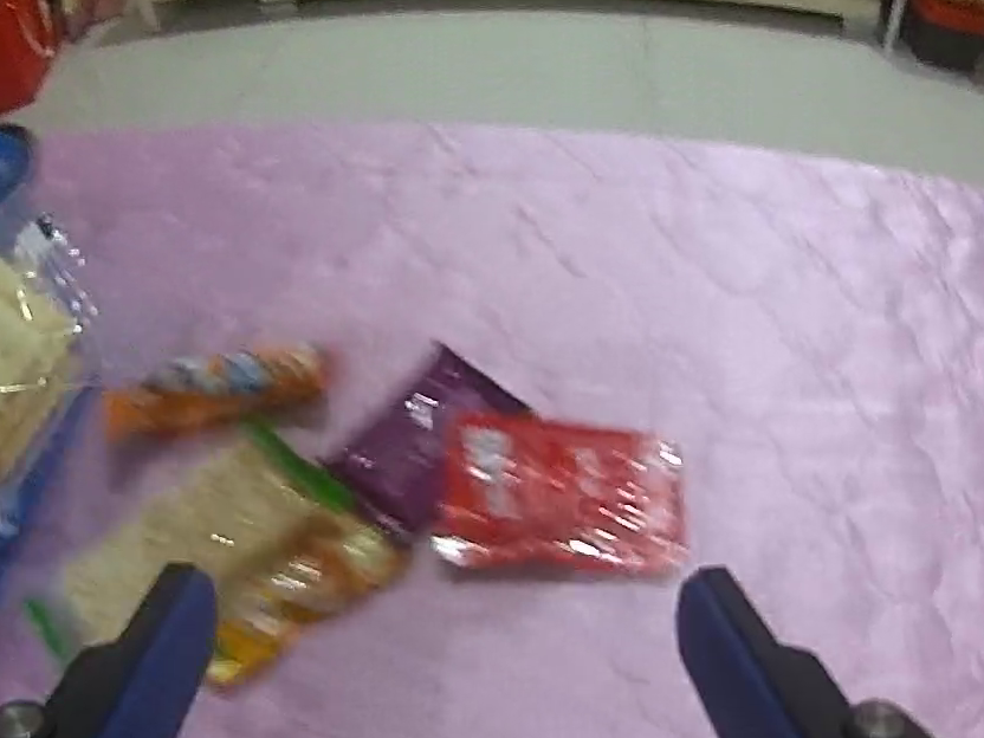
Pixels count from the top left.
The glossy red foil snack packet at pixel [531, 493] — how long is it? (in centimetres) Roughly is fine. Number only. 9
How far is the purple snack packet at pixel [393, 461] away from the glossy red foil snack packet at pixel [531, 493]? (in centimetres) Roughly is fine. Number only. 6
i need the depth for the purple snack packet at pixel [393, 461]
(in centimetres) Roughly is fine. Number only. 28
